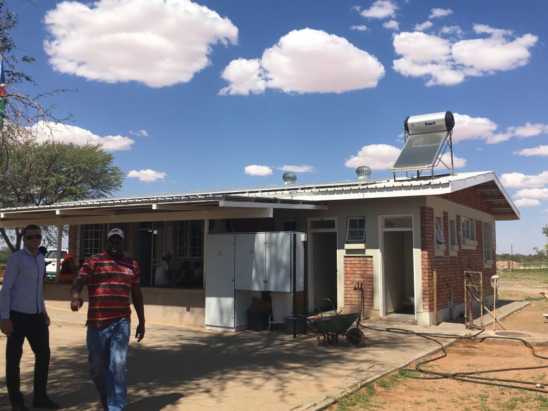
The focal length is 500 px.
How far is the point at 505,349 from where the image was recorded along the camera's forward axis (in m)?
9.26

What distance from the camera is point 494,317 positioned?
10642 mm

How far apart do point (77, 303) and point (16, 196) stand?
22.6m

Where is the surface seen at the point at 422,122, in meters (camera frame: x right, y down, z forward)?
(3.96, -2.21, 13.31)

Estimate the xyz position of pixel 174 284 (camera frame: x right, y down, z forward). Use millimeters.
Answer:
(-2532, 1993, 12904)

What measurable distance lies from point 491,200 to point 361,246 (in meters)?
7.74

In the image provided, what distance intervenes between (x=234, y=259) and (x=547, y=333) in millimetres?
7149

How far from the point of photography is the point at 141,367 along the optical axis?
7607 millimetres

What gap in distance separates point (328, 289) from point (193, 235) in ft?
13.6

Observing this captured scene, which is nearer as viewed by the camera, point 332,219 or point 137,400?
point 137,400

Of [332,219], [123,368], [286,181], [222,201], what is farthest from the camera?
[286,181]

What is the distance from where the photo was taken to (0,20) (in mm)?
6047

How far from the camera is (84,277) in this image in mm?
4996

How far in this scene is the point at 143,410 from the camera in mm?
5573

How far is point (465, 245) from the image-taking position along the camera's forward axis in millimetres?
14629

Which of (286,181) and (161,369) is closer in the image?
(161,369)

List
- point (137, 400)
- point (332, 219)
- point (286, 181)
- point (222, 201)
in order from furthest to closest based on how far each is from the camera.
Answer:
point (286, 181)
point (332, 219)
point (222, 201)
point (137, 400)

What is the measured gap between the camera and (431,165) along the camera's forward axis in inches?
461

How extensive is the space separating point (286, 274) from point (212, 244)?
6.73 feet

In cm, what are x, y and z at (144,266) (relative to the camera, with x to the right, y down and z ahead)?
(-399, 188, 1572)

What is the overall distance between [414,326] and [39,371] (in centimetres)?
801

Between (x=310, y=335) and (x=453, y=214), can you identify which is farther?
(x=453, y=214)

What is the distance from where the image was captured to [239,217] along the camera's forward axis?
1113 centimetres
